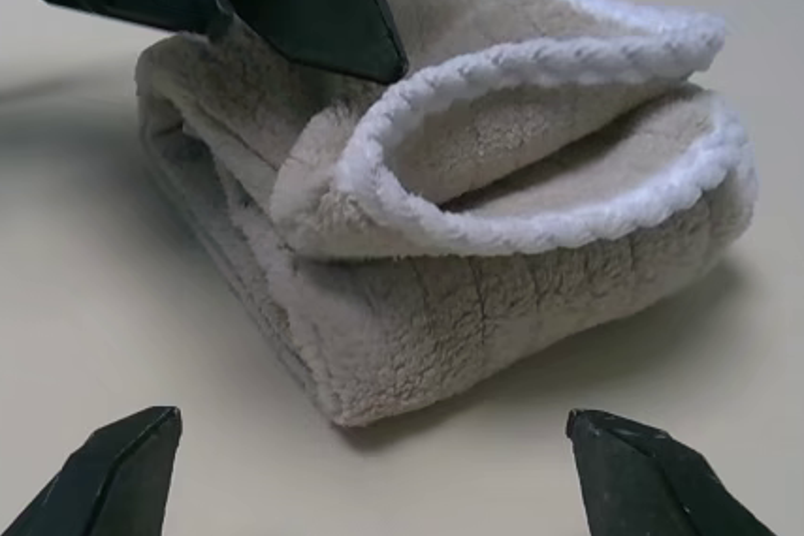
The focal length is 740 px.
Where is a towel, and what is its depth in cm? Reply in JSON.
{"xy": [492, 275], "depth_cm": 16.1}
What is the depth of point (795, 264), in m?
0.208
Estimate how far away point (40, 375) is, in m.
0.177
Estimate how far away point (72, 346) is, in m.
0.183
